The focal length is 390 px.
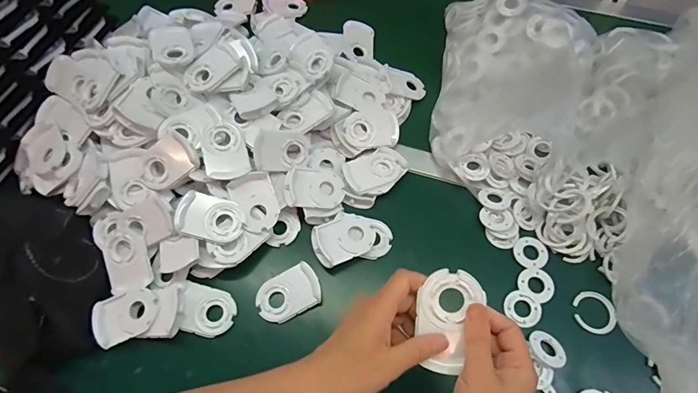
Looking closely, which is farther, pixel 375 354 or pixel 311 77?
pixel 311 77

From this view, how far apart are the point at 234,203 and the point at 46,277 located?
0.783 ft

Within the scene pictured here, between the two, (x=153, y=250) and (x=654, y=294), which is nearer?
(x=654, y=294)

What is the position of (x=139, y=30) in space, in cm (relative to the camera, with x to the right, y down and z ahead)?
(-35.5, -28.1, 65.9)

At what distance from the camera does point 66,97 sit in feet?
1.869

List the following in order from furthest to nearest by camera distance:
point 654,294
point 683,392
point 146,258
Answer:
1. point 146,258
2. point 654,294
3. point 683,392

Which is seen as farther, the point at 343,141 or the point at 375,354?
the point at 343,141

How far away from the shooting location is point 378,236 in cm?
53.4

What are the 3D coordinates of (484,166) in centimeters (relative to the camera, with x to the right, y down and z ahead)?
(19.8, -4.4, 57.0)

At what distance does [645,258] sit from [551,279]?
105mm

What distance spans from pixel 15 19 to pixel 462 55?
63.6 centimetres

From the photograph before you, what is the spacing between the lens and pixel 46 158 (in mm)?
527

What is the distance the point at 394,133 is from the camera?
594mm

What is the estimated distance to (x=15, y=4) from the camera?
1.701ft

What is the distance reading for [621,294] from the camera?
46.4cm

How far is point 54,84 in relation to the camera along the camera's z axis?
22.31 inches

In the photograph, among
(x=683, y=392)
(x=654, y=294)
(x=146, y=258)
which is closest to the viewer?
(x=683, y=392)

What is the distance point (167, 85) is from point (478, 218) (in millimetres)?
469

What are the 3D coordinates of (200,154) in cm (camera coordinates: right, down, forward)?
(-20.0, -5.7, 52.6)

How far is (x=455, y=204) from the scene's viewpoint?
56.3 centimetres

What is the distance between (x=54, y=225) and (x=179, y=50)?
0.286 metres

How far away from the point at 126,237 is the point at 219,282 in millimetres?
133

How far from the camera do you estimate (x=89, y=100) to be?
0.535 meters
